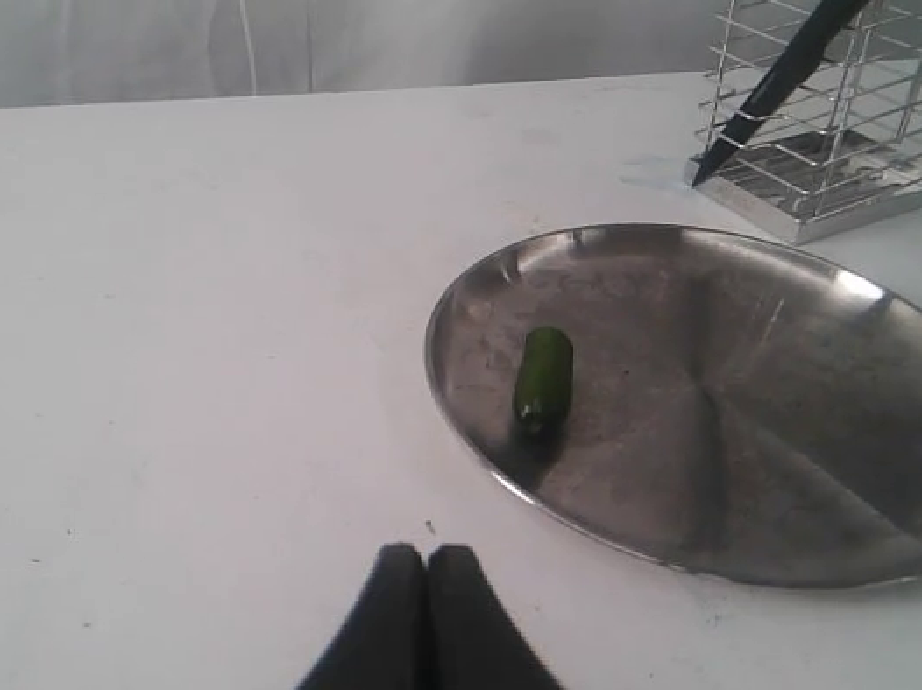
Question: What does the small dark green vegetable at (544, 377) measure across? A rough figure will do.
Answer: 2 centimeters

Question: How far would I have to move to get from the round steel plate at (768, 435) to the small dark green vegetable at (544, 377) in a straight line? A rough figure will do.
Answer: 10 centimeters

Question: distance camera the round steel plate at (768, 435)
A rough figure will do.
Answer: 37 centimeters

